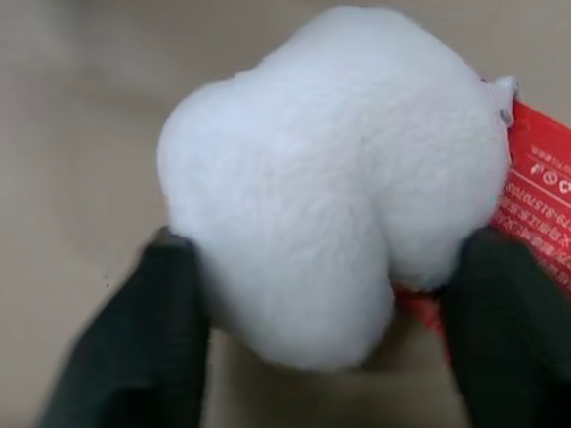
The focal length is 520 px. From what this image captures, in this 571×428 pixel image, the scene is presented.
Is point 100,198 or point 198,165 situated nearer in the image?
point 198,165

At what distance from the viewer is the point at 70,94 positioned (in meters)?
0.14

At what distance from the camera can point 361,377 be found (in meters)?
0.09

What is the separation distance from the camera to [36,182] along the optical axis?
0.421ft

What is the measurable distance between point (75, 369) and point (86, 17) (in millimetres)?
131

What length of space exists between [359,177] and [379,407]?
0.04 m

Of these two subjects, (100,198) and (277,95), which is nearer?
(277,95)

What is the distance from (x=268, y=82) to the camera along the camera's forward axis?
3.35 inches

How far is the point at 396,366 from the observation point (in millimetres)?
95

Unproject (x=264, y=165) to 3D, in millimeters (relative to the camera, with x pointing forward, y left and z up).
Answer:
(77, 3, 7)

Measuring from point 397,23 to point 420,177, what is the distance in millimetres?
31

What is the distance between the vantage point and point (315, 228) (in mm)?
76

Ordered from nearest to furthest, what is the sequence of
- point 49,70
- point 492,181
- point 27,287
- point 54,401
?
point 54,401
point 492,181
point 27,287
point 49,70

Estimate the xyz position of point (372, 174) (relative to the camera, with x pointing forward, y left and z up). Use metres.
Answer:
(0.079, -0.013, 0.006)

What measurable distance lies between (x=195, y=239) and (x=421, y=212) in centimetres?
3.5

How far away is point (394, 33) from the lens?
8.9cm

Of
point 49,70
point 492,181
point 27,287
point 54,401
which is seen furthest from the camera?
point 49,70

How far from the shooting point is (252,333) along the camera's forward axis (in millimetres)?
82

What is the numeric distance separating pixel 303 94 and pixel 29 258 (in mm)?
77

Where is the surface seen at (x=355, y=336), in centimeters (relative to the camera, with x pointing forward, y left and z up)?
(8.1, -1.1, -1.8)

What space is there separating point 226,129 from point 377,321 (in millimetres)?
38

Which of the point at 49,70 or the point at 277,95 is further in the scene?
the point at 49,70

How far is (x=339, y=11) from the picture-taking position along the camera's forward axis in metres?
0.10
